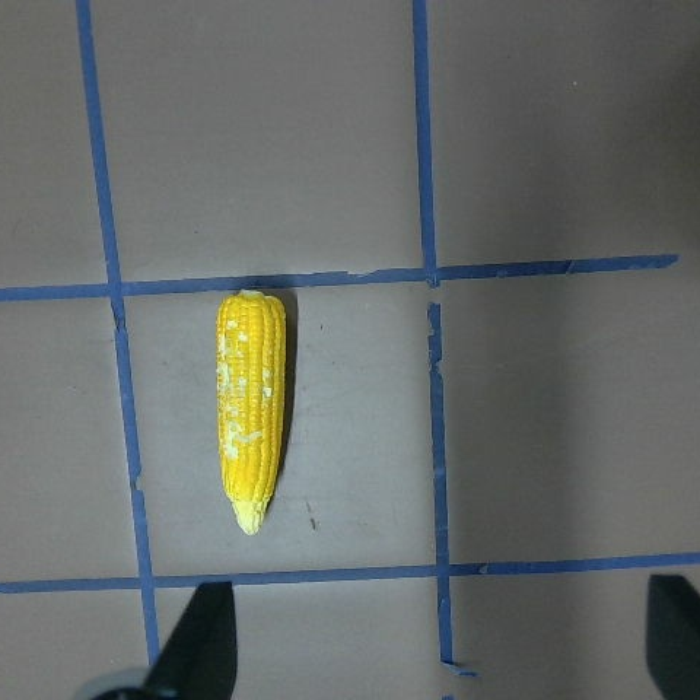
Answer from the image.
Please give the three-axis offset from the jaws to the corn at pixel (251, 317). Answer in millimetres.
106 left, 47 up, 314 forward
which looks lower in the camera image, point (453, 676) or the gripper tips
point (453, 676)
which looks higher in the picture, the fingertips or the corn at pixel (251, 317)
the corn at pixel (251, 317)
